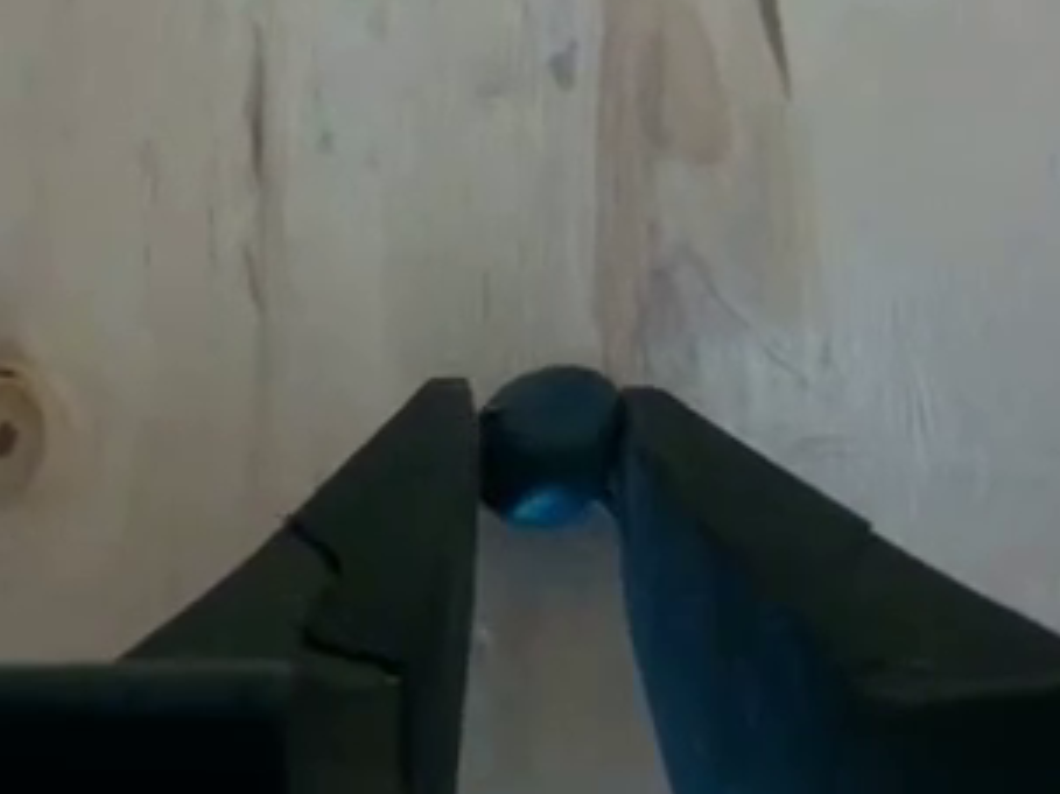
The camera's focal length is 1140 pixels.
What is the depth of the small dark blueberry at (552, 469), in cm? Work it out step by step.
Real size ≈ 1.5 cm
Edges: (552, 369), (552, 526)
Size in the image = 526 − 369 = 157 px
Distance = focal length × real size / size in the image = 1140 × 1.5 / 157 = 10.9 cm
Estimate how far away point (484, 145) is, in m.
0.118
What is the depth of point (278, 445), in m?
0.112
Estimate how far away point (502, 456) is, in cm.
10.2
